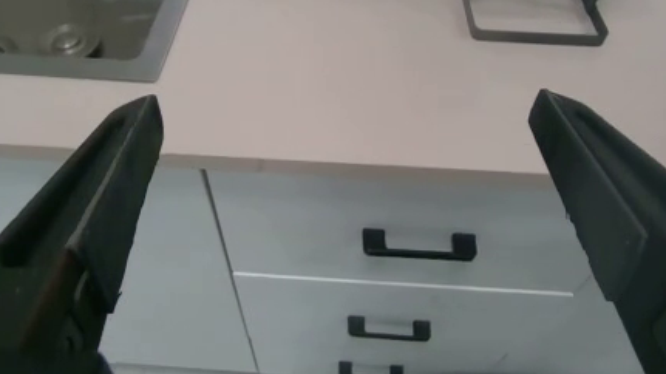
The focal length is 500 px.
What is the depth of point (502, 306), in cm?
55.6
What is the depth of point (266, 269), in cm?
50.1
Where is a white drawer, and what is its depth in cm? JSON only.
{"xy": [487, 322], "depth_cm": 59.7}
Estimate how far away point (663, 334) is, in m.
0.082
